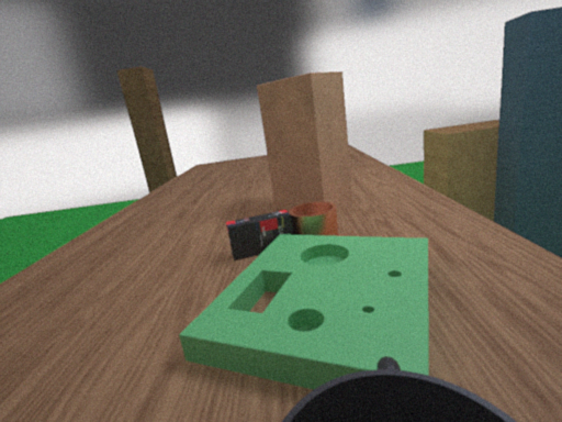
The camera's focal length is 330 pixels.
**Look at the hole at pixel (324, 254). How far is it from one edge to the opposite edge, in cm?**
5

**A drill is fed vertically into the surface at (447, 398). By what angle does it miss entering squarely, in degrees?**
90

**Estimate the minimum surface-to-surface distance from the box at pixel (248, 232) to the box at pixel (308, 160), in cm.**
10

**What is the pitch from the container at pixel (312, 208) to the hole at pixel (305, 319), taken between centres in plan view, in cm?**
22

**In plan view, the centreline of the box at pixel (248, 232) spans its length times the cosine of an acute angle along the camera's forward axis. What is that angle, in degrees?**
78

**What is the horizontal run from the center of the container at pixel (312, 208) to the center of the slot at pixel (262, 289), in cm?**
18

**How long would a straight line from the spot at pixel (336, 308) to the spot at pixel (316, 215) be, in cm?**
18

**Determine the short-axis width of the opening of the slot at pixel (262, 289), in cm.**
3

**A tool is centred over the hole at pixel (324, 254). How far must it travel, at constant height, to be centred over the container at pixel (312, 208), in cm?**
11

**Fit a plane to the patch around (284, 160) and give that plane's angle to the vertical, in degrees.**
0

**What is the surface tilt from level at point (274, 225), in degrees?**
90

